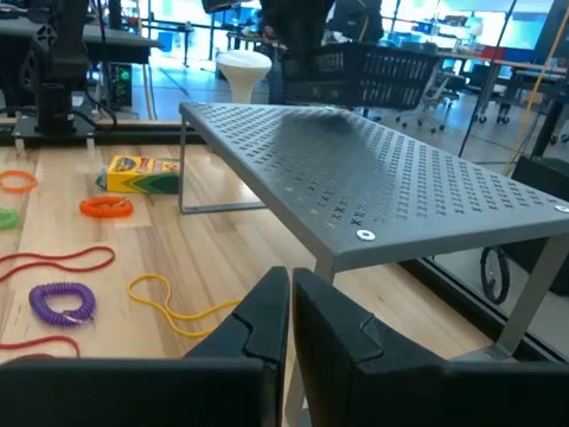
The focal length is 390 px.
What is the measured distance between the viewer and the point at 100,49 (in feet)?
3.42

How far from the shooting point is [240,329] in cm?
6.8

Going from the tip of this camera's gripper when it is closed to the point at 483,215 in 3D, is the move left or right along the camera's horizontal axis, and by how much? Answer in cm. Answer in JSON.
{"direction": "right", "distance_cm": 12.0}

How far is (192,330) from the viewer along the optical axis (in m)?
0.30

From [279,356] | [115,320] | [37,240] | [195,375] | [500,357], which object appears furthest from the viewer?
[37,240]

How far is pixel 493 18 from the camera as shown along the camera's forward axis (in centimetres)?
389.9

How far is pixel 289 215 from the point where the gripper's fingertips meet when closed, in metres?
0.11

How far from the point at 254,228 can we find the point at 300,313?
1.266 ft

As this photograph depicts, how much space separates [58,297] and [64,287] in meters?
0.01

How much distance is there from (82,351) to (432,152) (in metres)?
0.34

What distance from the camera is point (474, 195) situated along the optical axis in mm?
278

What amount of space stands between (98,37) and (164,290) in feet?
3.20

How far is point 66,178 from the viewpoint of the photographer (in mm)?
522

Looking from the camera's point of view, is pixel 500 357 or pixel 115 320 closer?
pixel 115 320

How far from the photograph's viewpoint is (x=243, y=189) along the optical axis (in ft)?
1.90

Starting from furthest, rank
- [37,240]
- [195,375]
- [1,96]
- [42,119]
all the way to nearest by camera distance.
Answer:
[1,96] > [42,119] > [37,240] > [195,375]

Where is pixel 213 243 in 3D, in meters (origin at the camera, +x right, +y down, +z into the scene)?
(-0.080, 0.034, 0.427)

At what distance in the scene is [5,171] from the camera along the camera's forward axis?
51.0 cm

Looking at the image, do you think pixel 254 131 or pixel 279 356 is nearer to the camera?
pixel 279 356

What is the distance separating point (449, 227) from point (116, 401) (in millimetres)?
215

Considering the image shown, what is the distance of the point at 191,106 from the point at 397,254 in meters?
0.30

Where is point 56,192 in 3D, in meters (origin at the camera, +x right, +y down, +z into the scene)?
(-0.296, -0.027, 0.477)

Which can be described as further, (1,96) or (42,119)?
(1,96)

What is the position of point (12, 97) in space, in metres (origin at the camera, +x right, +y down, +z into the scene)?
(-0.716, -0.305, 0.957)

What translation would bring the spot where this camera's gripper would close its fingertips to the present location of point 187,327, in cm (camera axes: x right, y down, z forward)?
(-8.1, 7.3, 19.5)

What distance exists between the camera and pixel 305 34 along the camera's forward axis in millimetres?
384

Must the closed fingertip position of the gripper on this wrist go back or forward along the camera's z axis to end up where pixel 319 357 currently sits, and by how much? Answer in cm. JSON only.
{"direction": "back", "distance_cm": 3.4}
